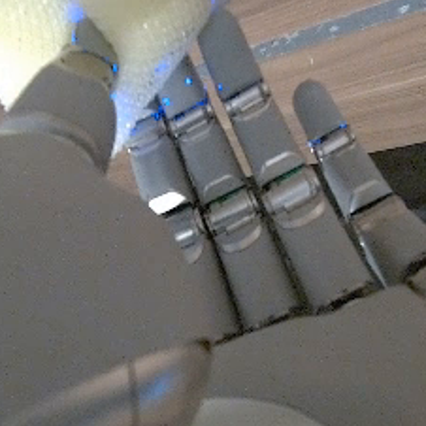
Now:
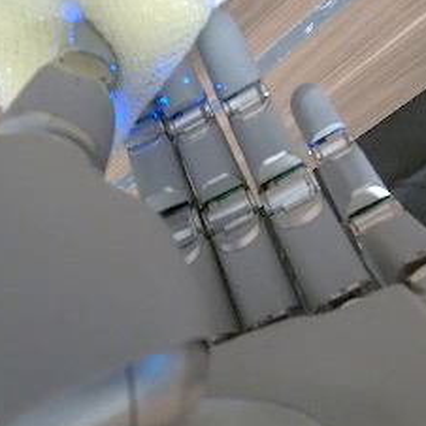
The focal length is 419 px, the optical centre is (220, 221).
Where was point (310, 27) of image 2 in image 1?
[402, 9]
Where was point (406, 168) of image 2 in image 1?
out of view
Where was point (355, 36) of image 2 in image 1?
out of view
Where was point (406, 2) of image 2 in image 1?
out of view
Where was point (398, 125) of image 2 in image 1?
out of view
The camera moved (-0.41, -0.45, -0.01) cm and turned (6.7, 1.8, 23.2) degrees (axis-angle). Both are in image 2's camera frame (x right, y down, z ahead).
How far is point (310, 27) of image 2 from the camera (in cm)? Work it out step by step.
Match in image 1: (402, 9)
Lens distortion: small, but non-square pixels can throw off triangulation
Depth ≈ 23.6 cm
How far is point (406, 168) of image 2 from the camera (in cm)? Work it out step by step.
Match in image 1: out of view, so can't triangulate
Depth ≈ 44.1 cm
